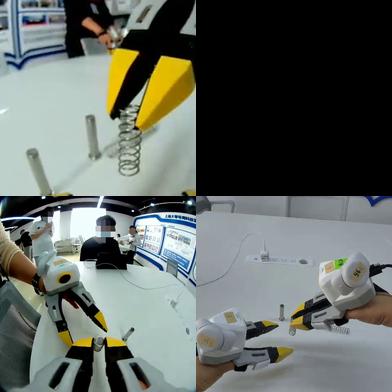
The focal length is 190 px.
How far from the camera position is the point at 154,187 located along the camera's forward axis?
0.172 meters

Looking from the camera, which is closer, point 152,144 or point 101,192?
point 101,192

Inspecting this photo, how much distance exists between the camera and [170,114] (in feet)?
1.098

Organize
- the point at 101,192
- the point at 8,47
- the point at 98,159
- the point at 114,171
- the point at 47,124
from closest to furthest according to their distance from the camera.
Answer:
the point at 101,192
the point at 114,171
the point at 98,159
the point at 47,124
the point at 8,47

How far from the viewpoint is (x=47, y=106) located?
42.7cm

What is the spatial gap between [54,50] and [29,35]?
45.5 centimetres

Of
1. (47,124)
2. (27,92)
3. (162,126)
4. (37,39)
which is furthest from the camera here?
(37,39)

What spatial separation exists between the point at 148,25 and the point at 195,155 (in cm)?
17.7

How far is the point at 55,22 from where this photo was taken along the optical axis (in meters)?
2.403

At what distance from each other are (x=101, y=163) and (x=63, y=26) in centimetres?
259.8

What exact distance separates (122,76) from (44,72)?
2.705 feet

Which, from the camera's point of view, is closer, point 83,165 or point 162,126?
point 83,165

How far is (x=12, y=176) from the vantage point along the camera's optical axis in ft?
0.672

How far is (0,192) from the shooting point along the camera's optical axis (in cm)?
17.8

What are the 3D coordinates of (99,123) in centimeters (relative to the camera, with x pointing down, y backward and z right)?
(4.5, -32.7, 0.3)

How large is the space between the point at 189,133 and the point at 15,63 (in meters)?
2.215

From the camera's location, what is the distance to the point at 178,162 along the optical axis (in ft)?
0.668

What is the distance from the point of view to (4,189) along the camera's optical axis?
0.597 ft

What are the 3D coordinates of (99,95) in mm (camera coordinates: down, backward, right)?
(-7, -478, 4)

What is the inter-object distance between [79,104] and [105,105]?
0.201 ft

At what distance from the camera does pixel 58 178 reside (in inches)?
7.88

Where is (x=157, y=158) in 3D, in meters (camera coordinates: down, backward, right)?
(0.077, -0.217, 0.074)

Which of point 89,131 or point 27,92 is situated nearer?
point 89,131
